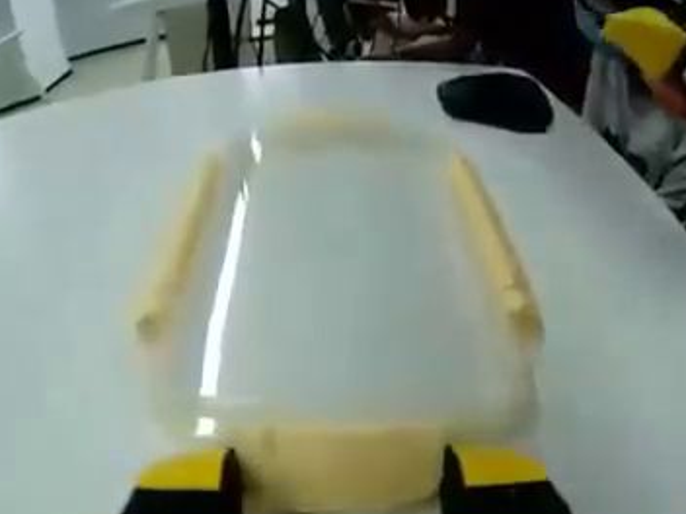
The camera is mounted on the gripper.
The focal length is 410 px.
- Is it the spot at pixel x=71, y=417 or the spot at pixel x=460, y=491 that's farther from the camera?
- The spot at pixel x=71, y=417
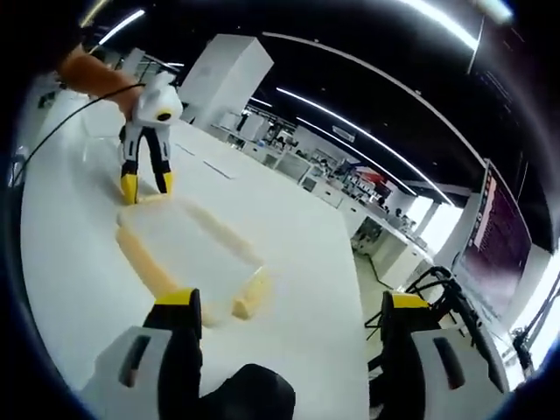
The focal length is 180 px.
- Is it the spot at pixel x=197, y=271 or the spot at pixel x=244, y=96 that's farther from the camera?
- The spot at pixel x=244, y=96
